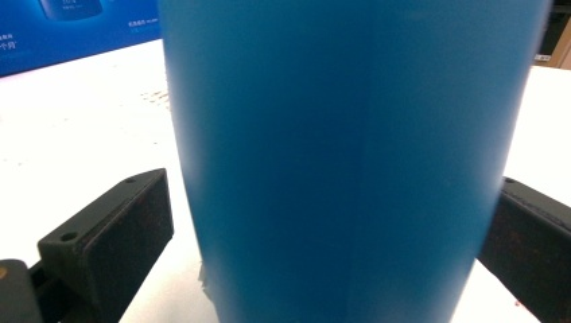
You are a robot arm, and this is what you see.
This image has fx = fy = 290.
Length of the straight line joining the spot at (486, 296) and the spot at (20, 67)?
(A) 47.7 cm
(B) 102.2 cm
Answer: A
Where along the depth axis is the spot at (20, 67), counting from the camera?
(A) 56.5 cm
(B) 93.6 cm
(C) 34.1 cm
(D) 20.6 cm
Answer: C
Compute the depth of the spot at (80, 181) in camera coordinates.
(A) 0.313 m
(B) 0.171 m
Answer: B
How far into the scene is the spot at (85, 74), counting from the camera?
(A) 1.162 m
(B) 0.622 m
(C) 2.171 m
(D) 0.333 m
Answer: D
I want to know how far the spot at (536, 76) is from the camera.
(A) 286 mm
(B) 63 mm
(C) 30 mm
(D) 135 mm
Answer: A
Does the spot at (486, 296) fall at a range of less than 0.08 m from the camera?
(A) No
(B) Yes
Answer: A
